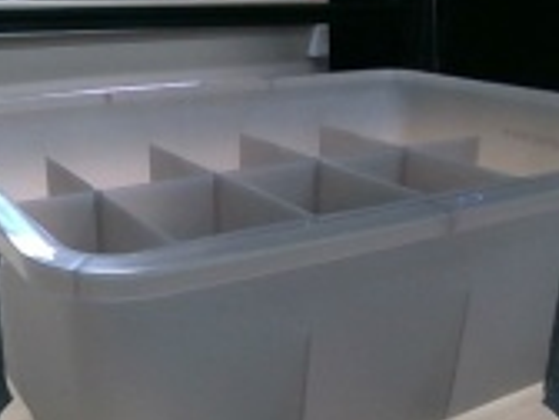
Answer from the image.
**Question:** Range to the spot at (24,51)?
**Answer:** 130.1 centimetres

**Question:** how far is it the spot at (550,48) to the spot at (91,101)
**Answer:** 114.0 centimetres

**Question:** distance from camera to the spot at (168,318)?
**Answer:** 16.0 centimetres

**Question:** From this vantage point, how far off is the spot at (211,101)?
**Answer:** 41.0 centimetres

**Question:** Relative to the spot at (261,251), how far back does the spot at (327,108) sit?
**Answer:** 29.6 centimetres

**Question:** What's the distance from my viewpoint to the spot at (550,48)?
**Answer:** 133.1 centimetres

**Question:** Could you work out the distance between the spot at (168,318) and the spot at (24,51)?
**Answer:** 126.5 centimetres

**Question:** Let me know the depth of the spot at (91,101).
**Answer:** 36.9 centimetres

